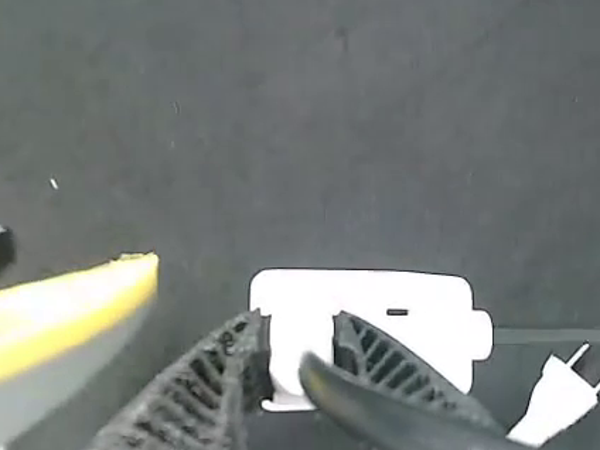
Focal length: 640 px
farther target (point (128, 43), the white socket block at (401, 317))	Point (128, 43)
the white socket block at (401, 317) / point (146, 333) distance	16 cm
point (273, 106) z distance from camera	30 cm
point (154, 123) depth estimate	30 cm
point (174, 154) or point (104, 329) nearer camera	Point (104, 329)
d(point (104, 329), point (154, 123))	16 cm
